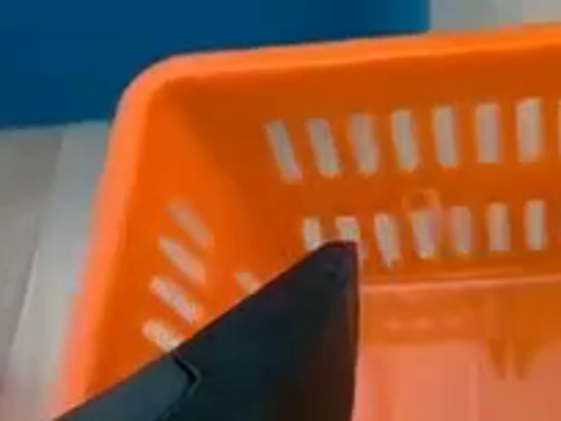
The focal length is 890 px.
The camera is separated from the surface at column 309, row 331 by 83 mm.
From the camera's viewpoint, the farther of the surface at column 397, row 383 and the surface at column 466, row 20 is the surface at column 466, row 20.
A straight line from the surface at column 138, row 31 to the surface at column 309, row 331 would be 123 mm long.
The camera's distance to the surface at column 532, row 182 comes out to 153 mm.
